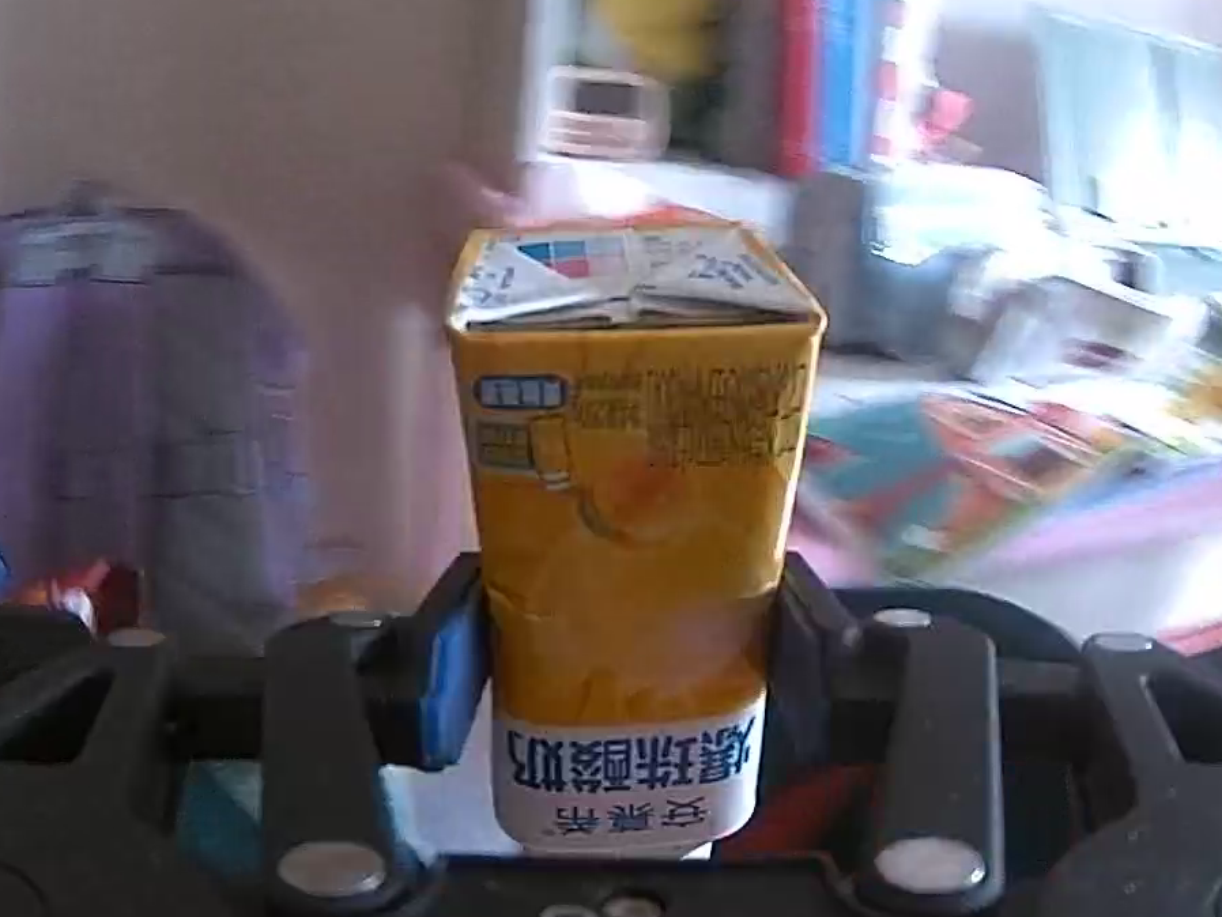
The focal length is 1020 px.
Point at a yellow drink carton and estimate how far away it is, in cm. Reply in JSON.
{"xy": [630, 490], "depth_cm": 10.2}
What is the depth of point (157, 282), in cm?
74.9
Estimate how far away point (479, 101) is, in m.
0.874
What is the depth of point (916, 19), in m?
0.728
